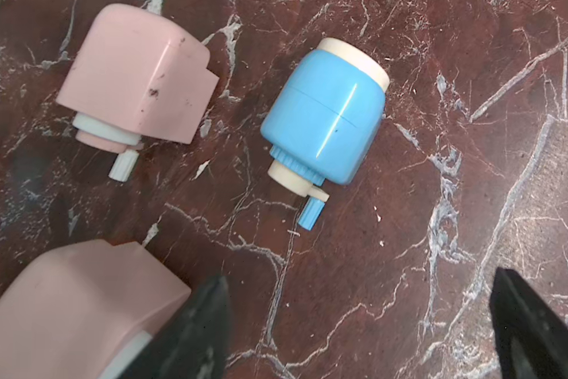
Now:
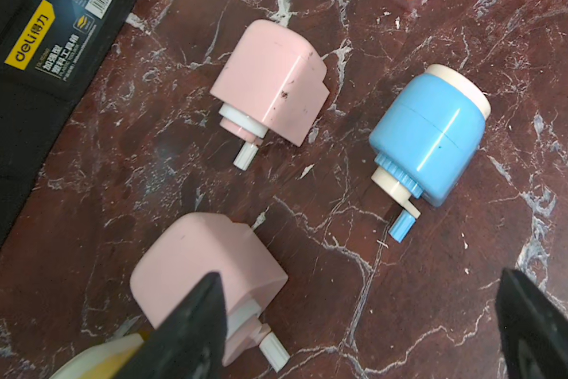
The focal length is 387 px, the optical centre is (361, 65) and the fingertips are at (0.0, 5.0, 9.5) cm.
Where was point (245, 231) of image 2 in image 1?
[133, 251]
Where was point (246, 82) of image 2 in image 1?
[102, 84]
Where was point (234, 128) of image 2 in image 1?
[94, 140]
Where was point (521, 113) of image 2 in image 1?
[424, 76]
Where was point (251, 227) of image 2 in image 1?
[141, 244]
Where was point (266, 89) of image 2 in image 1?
[129, 89]
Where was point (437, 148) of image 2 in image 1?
[334, 132]
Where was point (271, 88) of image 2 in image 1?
[135, 87]
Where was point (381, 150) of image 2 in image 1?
[274, 142]
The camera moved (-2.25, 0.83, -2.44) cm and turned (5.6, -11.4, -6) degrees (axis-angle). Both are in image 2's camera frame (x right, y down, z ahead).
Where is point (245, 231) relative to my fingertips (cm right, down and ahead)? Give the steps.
In image 1: (133, 251)
Lens distortion: small
With the camera's turn undone = (133, 251) rotated by (-5.6, 11.4, 6) degrees = (200, 259)
Shift in x = 200 − 245 = -45 px
Pixels from centre = 200 − 361 = -161 px
Depth = (focal length × move right − pixels from centre × move ahead) / shift = (387 × (-2.25) − (-161) × (-2.44)) / (-45) = (-870.75 − 392.84) / (-45) = -1263.59 / (-45) = 28.1 cm
Right of the camera ≈ -8.4 cm
Down from the camera ≈ 11.3 cm
From the fingertips = (right, down, depth) − fingertips = (-8.4, 11.3, 28.1) − (0.0, 5.0, 9.5) = (-8.4, 6.3, 18.6) cm
Between the fingers? no
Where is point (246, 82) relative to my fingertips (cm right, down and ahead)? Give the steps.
In image 1: (102, 84)
Lens distortion: small
With the camera's turn undone = (102, 84) rotated by (-5.6, 11.4, 6) degrees = (198, 97)
Shift in x = 198 − 246 = -48 px
Pixels from centre = 198 − 361 = -163 px
Depth = (focal length × move right − pixels from centre × move ahead) / shift = (387 × (-2.25) − (-163) × (-2.44)) / (-48) = (-870.75 − 397.72) / (-48) = -1268.47 / (-48) = 26.4 cm
Right of the camera = (x − centre x) × depth / focal length = (246 − 361) × 26.4 / 387 = -7.8 cm
Down from the camera = (y − centre y) × depth / focal length = (82 − 65) × 26.4 / 387 = 1.2 cm
From the fingertips = (right, down, depth) − fingertips = (-7.8, 1.2, 26.4) − (0.0, 5.0, 9.5) = (-7.8, -3.8, 16.9) cm
Between the fingers? no
